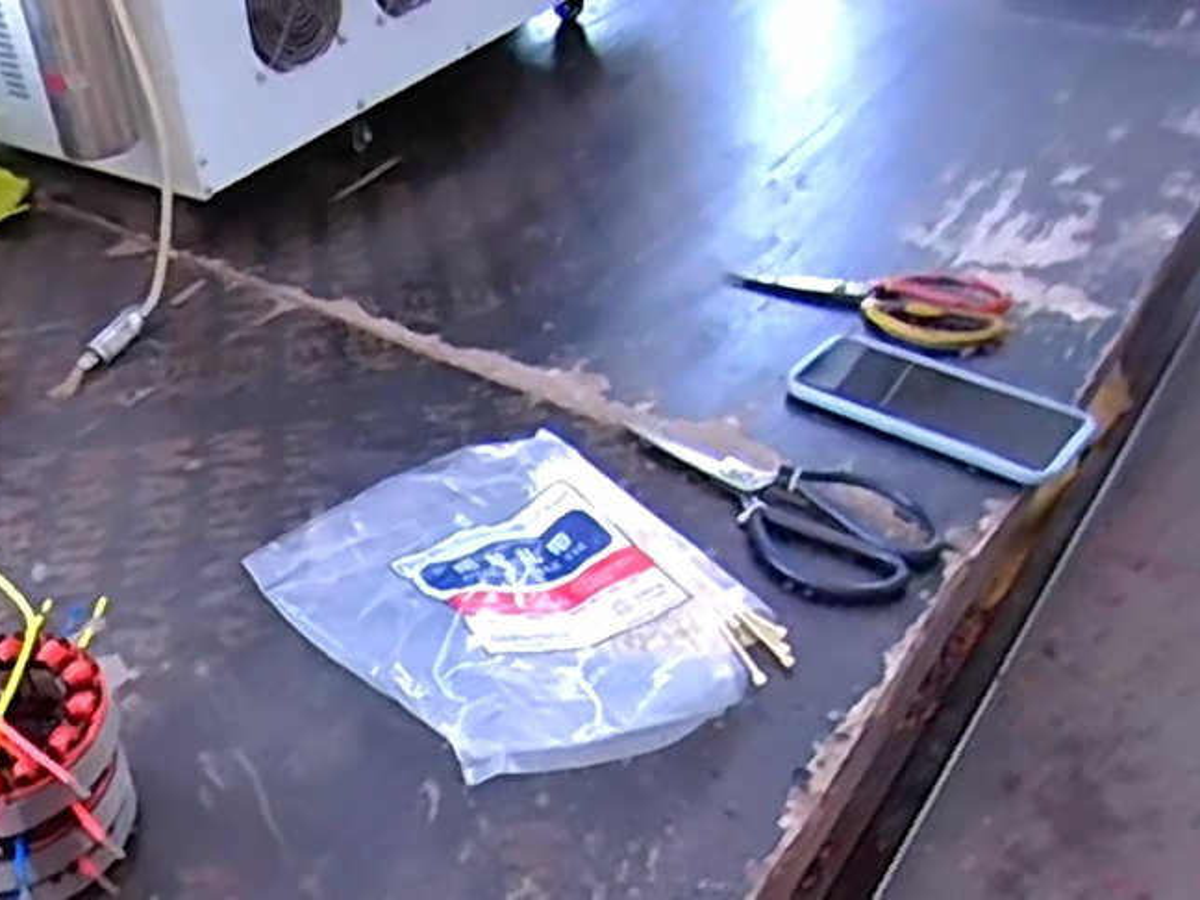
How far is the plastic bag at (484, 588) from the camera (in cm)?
60.1
